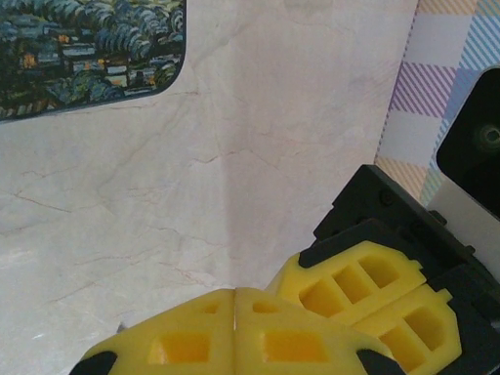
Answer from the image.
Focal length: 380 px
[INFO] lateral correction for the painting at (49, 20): left
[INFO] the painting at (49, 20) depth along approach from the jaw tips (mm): 25
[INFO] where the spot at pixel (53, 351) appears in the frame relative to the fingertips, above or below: below
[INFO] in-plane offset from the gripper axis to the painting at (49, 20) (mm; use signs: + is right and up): [-43, 64]
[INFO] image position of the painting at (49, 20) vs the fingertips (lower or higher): higher
